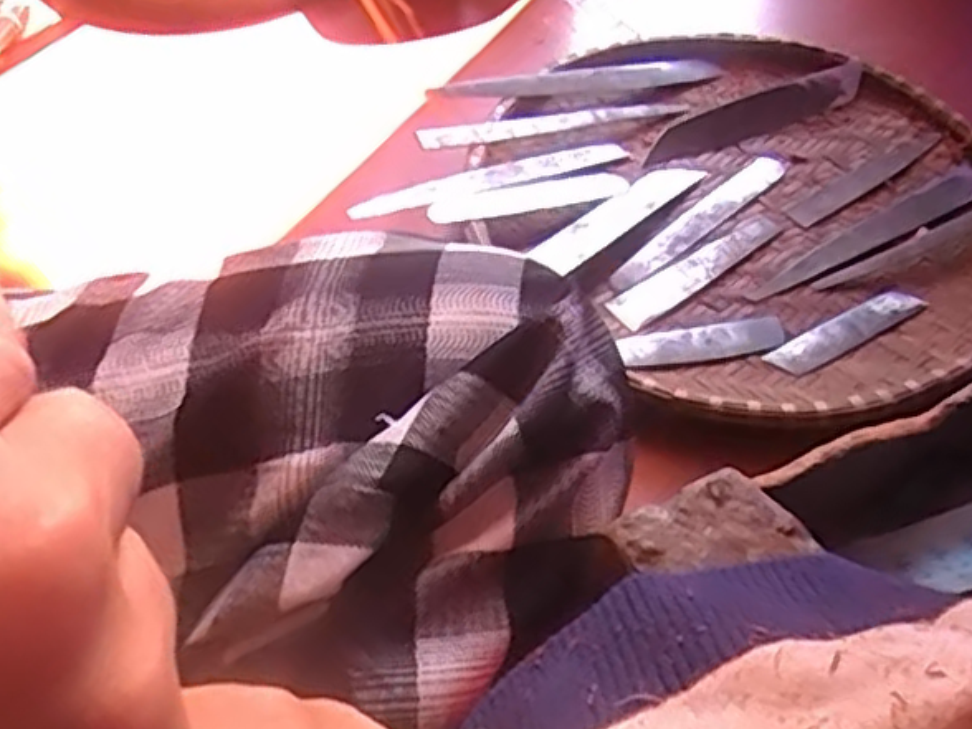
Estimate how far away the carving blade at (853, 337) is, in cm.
54.9
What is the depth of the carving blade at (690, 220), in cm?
60.7
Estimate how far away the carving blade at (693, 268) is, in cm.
57.9
